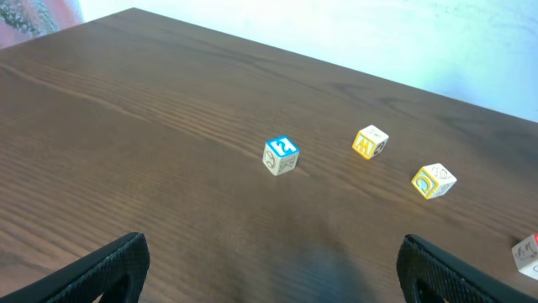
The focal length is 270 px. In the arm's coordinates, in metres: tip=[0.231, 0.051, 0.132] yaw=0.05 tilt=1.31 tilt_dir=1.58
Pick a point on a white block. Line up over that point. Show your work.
White block: at (524, 257)
Spot straight below the gripper: below the image
Offset right in the image ≈ 0.282 m
Offset up in the image ≈ 0.088 m
Image right, in the arm's axes = (cos(yaw), sin(yaw)) = (cos(0.05), sin(0.05)) = (0.999, 0.050)
Image up, in the arm's axes = (-sin(yaw), cos(yaw)) = (-0.050, 0.999)
Move = offset right * image right + offset up * image up = 0.282 * (0.999, 0.050) + 0.088 * (-0.050, 0.999) = (0.277, 0.102) m
Goal = tip + move = (0.231, 0.051) + (0.277, 0.102) = (0.508, 0.153) m
Distance to move = sqrt(0.277^2 + 0.102^2) = 0.295 m
Lined up to begin with (within 0.02 m)? 0.295 >= 0.02, so no
